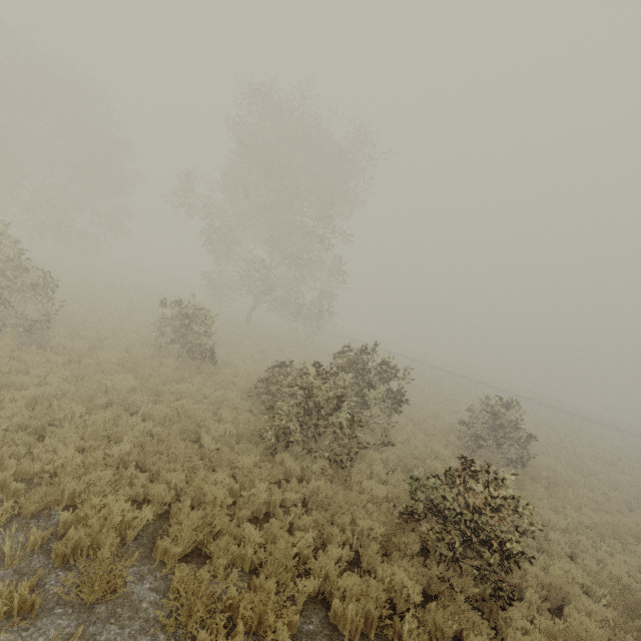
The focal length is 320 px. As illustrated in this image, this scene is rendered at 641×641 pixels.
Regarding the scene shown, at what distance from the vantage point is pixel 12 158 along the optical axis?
25.2m

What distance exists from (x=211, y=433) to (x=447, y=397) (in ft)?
65.5

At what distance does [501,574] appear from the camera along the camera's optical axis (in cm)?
581

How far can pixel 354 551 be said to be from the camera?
21.8ft

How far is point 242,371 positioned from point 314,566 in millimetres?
10502

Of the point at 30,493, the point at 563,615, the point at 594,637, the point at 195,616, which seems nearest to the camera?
the point at 195,616

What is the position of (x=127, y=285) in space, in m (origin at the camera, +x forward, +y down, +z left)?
(29.62, -3.19, 17.82)

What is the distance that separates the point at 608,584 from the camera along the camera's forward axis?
764 cm

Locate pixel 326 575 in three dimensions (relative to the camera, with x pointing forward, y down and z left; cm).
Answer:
(563, 448, -10)

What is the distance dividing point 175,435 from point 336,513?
4.39 m

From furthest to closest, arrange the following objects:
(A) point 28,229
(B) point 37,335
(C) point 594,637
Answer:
(A) point 28,229 > (B) point 37,335 > (C) point 594,637

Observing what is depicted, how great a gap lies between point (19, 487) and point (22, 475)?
822mm

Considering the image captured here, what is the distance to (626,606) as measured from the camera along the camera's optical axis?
7004 millimetres

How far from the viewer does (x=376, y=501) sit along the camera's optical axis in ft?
27.4

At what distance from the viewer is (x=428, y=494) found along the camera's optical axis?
22.9ft

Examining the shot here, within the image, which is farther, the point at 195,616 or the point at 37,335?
the point at 37,335

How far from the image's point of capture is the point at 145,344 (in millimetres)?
15250

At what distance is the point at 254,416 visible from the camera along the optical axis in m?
11.4

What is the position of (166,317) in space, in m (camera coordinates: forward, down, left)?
(14.67, -0.11, 7.04)

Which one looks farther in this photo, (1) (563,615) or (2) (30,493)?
(1) (563,615)

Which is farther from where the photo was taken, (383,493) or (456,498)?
(383,493)
